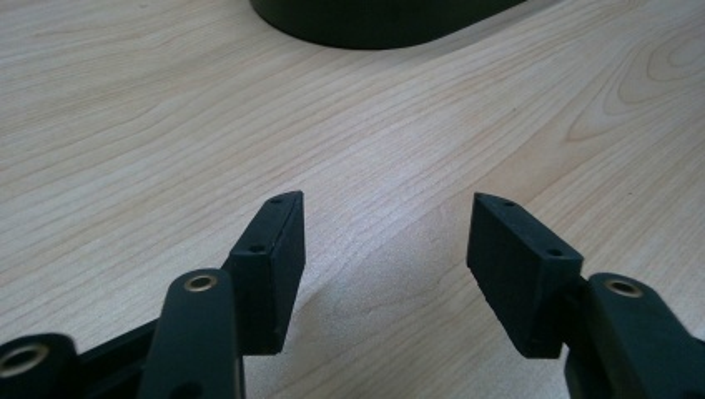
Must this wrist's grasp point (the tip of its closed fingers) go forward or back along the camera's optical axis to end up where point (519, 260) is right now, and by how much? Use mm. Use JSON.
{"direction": "back", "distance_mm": 39}

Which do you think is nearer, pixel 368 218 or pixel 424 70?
pixel 368 218

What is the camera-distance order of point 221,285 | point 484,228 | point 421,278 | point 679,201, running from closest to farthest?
point 221,285
point 484,228
point 421,278
point 679,201

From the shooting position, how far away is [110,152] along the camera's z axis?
0.498 ft

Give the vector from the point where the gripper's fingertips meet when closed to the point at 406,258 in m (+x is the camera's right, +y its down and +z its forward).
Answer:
(0.009, 0.013, 0.013)

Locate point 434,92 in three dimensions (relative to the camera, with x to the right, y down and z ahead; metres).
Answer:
(0.041, -0.053, 0.179)

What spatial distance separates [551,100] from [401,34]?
0.084m

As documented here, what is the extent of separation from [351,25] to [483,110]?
8.0 cm

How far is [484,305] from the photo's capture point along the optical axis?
0.118m

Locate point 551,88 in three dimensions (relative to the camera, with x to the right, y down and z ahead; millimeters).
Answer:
(101, -56, 182)

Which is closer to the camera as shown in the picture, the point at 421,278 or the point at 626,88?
the point at 421,278

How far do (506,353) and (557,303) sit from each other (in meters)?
0.048

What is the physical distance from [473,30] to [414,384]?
0.195 metres

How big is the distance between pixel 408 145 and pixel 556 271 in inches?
3.86

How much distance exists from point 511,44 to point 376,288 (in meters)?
0.168

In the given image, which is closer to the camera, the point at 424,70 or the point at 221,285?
the point at 221,285

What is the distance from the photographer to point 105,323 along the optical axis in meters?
0.112

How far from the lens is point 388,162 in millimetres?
152

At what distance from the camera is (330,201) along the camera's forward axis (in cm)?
14.0

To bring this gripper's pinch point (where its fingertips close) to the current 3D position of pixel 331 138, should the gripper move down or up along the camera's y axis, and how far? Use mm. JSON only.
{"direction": "up", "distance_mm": 34}

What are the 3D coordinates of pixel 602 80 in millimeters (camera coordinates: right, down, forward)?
(131, -62, 187)

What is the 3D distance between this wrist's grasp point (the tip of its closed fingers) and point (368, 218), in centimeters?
2.3

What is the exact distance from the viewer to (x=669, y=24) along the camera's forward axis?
220 millimetres

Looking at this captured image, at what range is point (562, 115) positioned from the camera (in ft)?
0.561

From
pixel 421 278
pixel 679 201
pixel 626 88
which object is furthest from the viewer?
pixel 626 88

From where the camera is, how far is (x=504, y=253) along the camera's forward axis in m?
0.080

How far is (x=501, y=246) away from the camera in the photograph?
82mm
